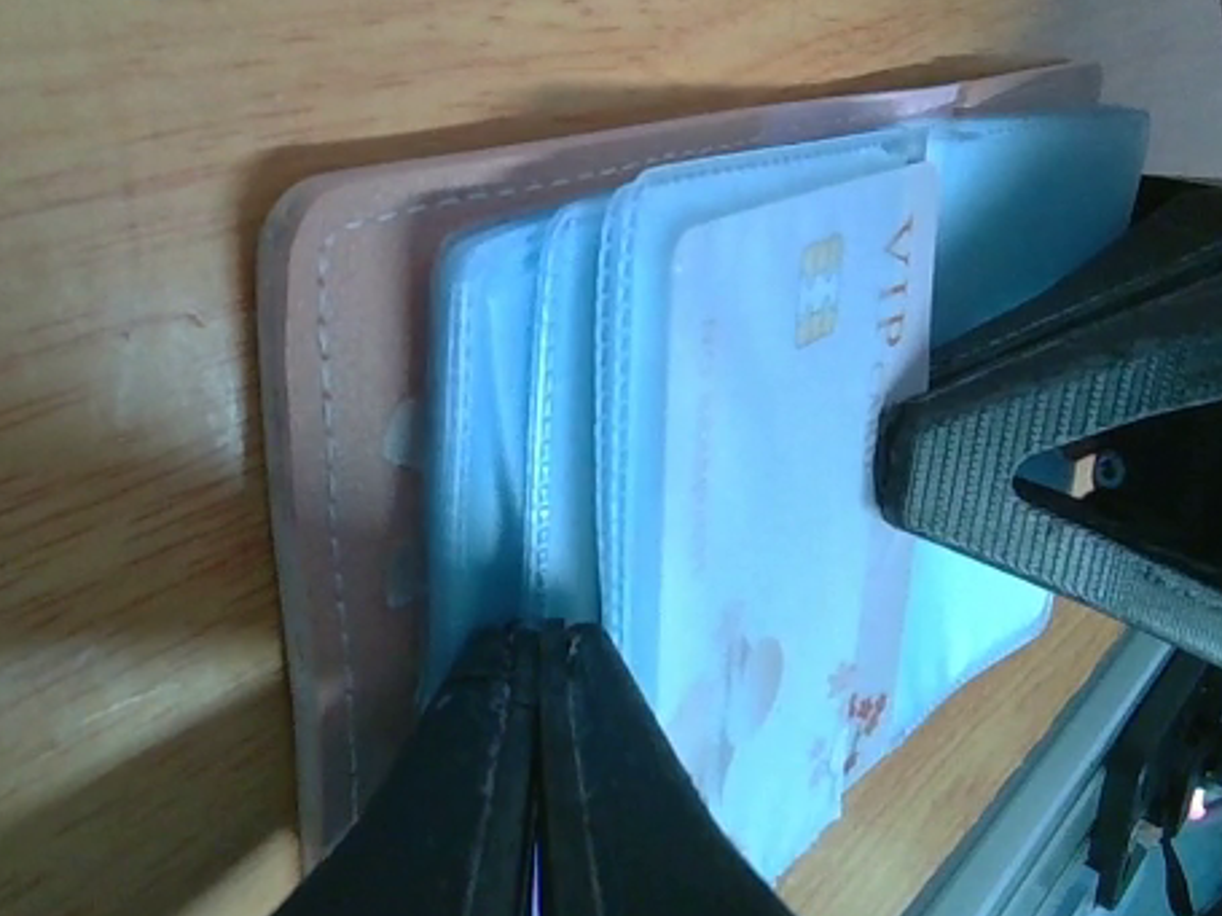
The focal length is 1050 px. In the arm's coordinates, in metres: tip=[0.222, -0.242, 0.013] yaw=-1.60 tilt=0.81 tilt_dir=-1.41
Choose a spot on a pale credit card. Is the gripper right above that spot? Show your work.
Pale credit card: pixel (780, 452)
Spot straight below the gripper: (472, 641)
Error right in the picture ≈ 0.034 m
Error up in the picture ≈ 0.013 m
Picture right, in the arm's axes = (cos(yaw), sin(yaw)) = (cos(-1.60), sin(-1.60)) = (-0.029, -1.000)
Picture up, in the arm's axes = (-sin(yaw), cos(yaw)) = (1.000, -0.029)
Move = error right × picture right + error up × picture up = 0.034 × (-0.029, -1.000) + 0.013 × (1.000, -0.029) = (0.012, -0.034) m
Target = tip + move = (0.222, -0.242) + (0.012, -0.034) = (0.234, -0.276) m
Length of the move = √(0.012² + (-0.034)²) = 0.036 m
Lined up (within 0.02 m)? 0.036 ≥ 0.02, so no
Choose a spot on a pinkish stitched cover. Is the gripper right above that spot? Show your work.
Pinkish stitched cover: pixel (339, 479)
Spot straight below the gripper: (472, 641)
Error right in the picture ≈ -0.017 m
Error up in the picture ≈ 0.025 m
Picture right, in the arm's axes = (cos(yaw), sin(yaw)) = (cos(-1.60), sin(-1.60)) = (-0.029, -1.000)
Picture up, in the arm's axes = (-sin(yaw), cos(yaw)) = (1.000, -0.029)
Move = error right × picture right + error up × picture up = -0.017 × (-0.029, -1.000) + 0.025 × (1.000, -0.029) = (0.025, 0.016) m
Target = tip + move = (0.222, -0.242) + (0.025, 0.016) = (0.247, -0.226) m
Length of the move = √(0.025² + 0.016²) = 0.030 m
Lined up (within 0.02 m)? 0.030 ≥ 0.02, so no
